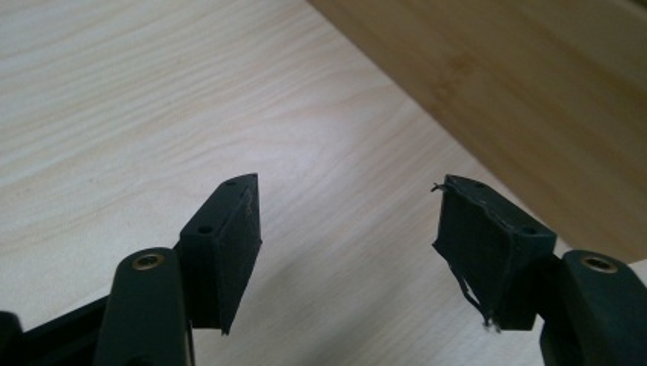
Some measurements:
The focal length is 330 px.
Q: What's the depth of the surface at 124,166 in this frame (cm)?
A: 13.6 centimeters.
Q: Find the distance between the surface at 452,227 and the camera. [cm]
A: 9.1 centimeters.
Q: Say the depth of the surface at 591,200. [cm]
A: 11.0 centimeters.
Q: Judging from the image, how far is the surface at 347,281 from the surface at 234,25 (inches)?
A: 5.8 inches.
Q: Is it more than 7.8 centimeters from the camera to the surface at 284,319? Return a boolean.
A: True
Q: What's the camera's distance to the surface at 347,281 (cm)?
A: 11.8 centimeters.
